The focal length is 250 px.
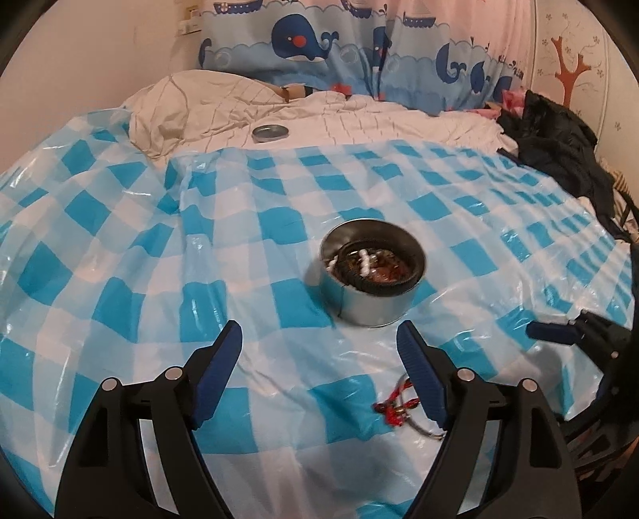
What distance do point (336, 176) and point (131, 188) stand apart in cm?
34.1

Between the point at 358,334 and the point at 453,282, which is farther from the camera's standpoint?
the point at 453,282

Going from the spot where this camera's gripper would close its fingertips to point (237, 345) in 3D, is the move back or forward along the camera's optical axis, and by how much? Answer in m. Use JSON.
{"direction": "back", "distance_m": 0.023}

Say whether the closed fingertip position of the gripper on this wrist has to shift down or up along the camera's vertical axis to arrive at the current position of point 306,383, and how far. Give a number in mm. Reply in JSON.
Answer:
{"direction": "down", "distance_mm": 59}

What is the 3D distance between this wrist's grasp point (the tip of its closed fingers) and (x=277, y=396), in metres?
0.080

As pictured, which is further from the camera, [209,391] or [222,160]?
[222,160]

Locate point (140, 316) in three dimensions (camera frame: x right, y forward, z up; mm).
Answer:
(-176, 194, -56)

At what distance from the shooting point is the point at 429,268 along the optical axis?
0.842 feet

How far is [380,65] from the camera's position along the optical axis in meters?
0.781

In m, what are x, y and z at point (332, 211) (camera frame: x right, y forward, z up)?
(0.020, 0.331, 0.066)

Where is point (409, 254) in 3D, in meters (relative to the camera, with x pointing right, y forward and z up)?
(0.091, 0.232, 0.006)

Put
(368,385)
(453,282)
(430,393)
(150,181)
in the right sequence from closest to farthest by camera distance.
(430,393), (368,385), (453,282), (150,181)

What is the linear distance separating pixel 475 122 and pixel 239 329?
115.8 centimetres

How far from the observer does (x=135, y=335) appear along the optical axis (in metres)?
0.182

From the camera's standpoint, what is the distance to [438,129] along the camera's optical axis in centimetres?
70.4

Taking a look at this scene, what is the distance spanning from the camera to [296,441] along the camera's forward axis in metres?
0.128

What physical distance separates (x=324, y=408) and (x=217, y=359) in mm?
101

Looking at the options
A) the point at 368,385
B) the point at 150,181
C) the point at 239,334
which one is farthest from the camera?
the point at 150,181

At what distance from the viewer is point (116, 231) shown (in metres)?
0.237

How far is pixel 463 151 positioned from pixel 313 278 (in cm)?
59.6

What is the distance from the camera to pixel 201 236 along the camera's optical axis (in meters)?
0.237

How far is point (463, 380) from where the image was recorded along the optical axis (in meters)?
0.066

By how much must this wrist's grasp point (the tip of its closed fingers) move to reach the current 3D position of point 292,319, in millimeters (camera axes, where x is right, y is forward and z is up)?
(-21, 77, -16)

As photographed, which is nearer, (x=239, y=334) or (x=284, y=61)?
(x=239, y=334)

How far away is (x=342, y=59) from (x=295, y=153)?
68.0 centimetres

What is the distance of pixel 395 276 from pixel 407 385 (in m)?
0.101

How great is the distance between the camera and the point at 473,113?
850mm
